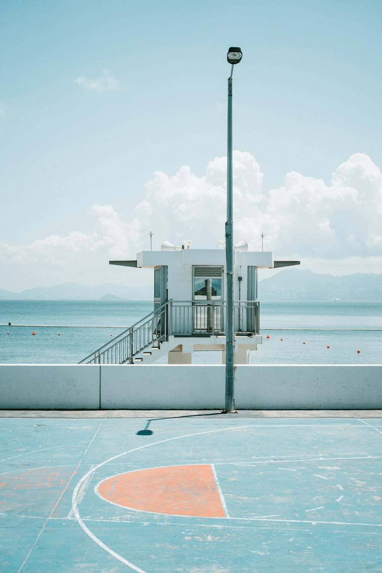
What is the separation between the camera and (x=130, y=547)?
6020 millimetres

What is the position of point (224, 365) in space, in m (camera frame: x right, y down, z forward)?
(0.87, 2.04, 13.66)

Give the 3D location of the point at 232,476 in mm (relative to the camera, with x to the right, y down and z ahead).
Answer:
(676, 3072, 8555)

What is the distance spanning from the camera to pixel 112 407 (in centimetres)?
1370

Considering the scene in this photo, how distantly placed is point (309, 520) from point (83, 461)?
13.9ft

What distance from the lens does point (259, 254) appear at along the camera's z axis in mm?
21078

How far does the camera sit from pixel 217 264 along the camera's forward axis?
20.2m

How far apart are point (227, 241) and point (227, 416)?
4386 millimetres

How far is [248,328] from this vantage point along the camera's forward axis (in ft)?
69.1

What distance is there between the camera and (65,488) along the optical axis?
26.1 ft

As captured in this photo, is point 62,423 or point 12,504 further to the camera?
point 62,423

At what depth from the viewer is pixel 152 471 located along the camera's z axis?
8.78m

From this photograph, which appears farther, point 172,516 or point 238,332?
point 238,332

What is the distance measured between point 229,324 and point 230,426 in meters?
2.68

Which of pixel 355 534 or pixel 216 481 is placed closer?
pixel 355 534

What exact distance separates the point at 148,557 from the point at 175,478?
2691 mm

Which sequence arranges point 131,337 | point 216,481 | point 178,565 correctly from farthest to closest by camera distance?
point 131,337, point 216,481, point 178,565

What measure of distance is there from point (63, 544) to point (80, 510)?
1036 mm

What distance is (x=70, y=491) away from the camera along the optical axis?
7809 millimetres

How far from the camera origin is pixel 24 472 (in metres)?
8.72

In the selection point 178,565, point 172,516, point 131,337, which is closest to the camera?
point 178,565

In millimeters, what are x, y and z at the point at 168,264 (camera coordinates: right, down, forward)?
(-868, -853, 20547)

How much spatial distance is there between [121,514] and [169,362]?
15.1m
